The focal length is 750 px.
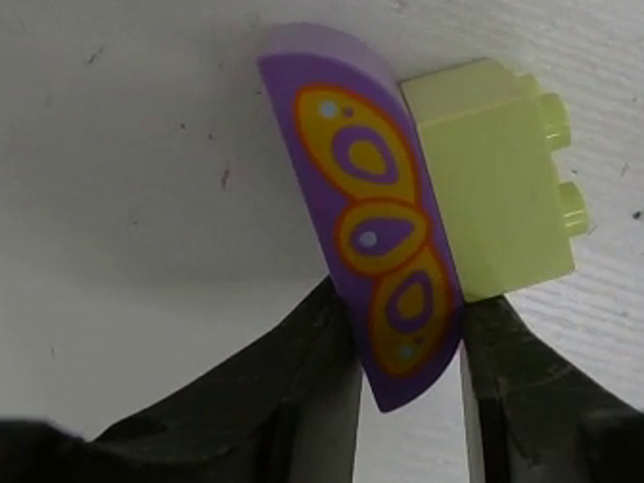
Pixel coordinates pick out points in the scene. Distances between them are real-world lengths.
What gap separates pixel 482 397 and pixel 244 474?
0.031m

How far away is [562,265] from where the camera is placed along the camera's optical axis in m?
0.122

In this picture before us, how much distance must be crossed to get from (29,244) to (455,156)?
3.45 inches

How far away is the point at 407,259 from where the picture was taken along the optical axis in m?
0.121

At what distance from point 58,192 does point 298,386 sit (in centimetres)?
8.0

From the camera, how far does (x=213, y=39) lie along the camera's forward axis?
0.138m

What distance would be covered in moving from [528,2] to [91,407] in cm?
12.3

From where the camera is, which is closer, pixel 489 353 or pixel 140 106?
pixel 489 353

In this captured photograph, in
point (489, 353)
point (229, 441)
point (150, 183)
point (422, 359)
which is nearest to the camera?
point (229, 441)

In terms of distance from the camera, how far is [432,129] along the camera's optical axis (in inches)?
4.51

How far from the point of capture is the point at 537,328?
16.0 centimetres

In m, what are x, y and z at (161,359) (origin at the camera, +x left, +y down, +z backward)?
(0.033, 0.024, -0.165)

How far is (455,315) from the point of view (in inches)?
4.92

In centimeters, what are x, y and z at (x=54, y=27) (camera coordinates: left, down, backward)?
(4.6, -3.8, -13.8)

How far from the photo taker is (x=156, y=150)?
147mm

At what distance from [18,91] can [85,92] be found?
1.2cm

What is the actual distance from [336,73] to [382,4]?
1.18 inches

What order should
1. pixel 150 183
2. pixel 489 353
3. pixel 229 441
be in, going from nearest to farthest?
pixel 229 441, pixel 489 353, pixel 150 183

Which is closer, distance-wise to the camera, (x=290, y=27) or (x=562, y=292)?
(x=290, y=27)

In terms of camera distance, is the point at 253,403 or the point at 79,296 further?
the point at 79,296

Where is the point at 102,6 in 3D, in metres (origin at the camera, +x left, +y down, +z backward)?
(0.038, -0.041, -0.136)

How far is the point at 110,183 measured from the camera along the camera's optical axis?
0.150 m

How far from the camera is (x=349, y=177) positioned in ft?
0.383
